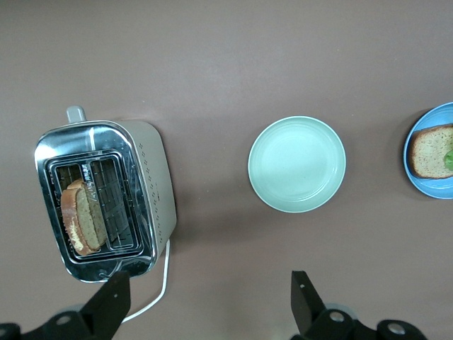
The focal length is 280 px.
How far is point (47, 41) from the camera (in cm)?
53.5
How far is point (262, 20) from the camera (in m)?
0.527
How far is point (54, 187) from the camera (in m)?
0.403
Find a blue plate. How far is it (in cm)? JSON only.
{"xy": [425, 185], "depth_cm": 57.3}
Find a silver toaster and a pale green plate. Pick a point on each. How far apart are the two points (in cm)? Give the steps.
Silver toaster: pixel (152, 177), depth ≈ 45.4 cm
Pale green plate: pixel (297, 164), depth ≈ 57.3 cm
Gap across the image ≈ 27.1 cm
Depth gap = 57.3 − 45.4 = 11.9 cm
Total distance = √(gap across the image² + depth gap²) = √(27.1² + 11.9²) = 29.6 cm
